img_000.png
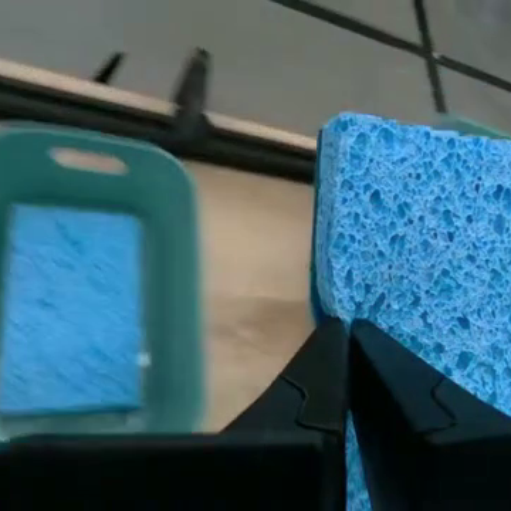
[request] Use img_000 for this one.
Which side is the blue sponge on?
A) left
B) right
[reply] A)
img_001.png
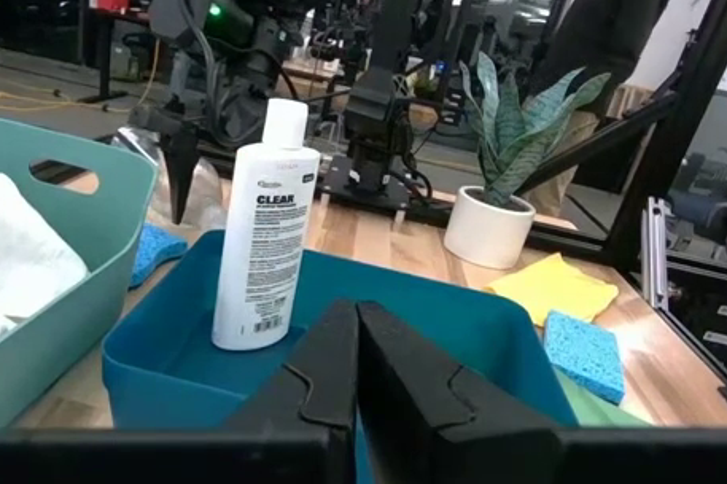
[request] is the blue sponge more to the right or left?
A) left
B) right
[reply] B)
